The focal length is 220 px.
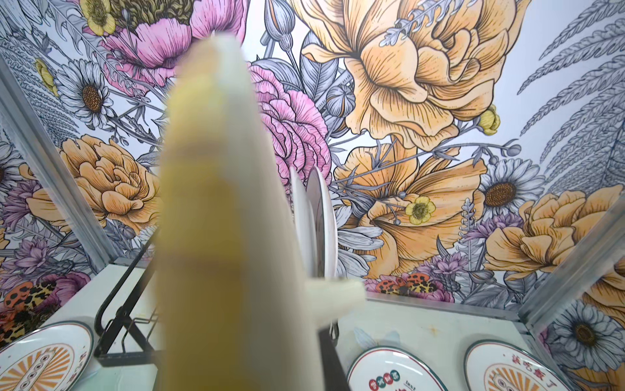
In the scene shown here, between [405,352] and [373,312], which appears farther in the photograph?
[373,312]

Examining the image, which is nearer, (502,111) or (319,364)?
(319,364)

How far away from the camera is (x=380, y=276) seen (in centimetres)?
58.1

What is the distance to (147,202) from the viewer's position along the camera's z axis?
0.56 m

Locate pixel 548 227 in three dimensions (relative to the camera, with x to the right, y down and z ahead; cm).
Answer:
(49.7, 3.9, 44.6)

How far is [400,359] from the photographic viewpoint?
44.8 cm

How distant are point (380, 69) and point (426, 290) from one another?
517mm

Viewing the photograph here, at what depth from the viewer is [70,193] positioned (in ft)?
1.83

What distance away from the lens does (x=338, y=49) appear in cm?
34.8

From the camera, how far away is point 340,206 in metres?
0.49

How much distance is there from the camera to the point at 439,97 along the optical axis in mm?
361

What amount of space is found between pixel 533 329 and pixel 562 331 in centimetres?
5.6

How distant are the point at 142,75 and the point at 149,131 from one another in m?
0.10

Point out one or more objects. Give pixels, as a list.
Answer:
- squarish yellow woven plate (216, 237)

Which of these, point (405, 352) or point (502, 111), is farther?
point (405, 352)

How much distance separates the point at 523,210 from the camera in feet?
1.43

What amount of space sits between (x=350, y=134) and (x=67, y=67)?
1.811ft

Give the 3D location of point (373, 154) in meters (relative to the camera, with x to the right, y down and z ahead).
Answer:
(0.129, -0.094, 0.423)
